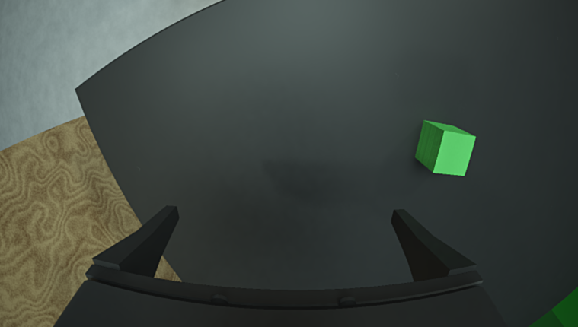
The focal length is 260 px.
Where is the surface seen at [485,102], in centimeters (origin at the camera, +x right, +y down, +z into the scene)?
(18.9, -5.8, 19.6)

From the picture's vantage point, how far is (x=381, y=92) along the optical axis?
19.6 cm

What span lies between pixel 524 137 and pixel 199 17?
34.7cm

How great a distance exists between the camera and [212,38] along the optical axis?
0.18 meters

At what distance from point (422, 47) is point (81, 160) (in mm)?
538

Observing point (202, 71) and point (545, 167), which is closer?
point (202, 71)

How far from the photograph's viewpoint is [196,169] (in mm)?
220

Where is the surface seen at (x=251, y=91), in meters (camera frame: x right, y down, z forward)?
(-0.029, -0.056, 0.196)

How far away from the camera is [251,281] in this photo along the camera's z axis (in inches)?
10.66

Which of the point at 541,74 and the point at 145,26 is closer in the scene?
the point at 541,74

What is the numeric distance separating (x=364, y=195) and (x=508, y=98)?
18.5 centimetres

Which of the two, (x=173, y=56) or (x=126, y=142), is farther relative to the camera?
(x=126, y=142)

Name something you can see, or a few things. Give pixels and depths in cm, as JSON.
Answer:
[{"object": "cube", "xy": [444, 148], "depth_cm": 17.7}]

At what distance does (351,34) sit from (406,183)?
141 millimetres

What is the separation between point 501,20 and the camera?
165 millimetres

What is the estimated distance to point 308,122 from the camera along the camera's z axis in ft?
0.67

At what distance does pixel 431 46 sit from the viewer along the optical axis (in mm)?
180

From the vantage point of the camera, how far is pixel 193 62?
0.19 meters
